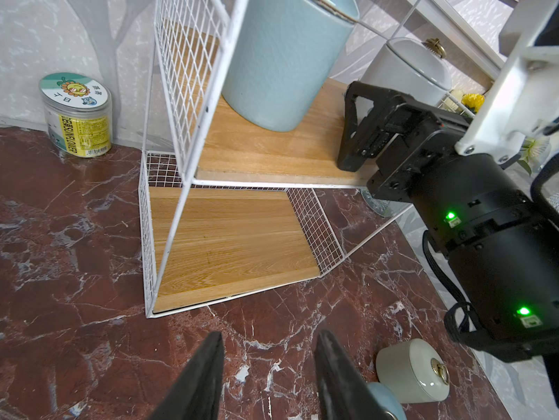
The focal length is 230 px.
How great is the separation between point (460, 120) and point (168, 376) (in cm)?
36.8

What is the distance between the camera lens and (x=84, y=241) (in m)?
0.30

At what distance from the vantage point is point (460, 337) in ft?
0.54

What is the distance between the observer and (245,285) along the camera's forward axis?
366 millimetres

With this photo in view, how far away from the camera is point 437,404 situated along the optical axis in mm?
435

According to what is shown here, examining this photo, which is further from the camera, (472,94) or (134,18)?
(472,94)

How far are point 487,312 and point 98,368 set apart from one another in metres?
0.35

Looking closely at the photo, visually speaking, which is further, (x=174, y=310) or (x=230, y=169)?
(x=174, y=310)

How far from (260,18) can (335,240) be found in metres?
0.41

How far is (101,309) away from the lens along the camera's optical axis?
0.890ft

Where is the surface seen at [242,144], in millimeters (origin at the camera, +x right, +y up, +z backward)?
(-26, 43, -164)

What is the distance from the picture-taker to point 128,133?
434mm

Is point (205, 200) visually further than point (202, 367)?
Yes

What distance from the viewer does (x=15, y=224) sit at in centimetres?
27.5

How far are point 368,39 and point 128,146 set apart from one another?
0.48 metres

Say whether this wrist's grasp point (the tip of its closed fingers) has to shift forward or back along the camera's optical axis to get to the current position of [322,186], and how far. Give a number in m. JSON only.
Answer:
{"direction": "forward", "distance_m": 0.093}

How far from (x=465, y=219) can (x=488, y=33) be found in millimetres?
585

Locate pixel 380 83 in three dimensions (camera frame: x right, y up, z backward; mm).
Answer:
(94, 112, -225)

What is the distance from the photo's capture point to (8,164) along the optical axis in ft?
1.00

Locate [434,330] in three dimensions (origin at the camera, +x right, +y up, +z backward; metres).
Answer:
(0.345, -0.253, -0.542)

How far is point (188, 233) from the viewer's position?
0.37m

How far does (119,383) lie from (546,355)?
0.35 m

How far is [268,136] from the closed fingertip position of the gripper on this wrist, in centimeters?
13.6

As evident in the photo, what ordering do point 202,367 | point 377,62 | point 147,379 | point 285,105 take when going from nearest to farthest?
point 202,367, point 285,105, point 377,62, point 147,379

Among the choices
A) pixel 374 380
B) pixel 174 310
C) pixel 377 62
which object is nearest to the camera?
pixel 377 62

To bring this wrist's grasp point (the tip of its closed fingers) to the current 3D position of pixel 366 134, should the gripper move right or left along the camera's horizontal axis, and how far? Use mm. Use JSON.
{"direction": "right", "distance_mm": 69}

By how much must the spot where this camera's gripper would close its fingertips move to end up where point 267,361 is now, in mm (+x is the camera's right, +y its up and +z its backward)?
(-14, -149, -237)
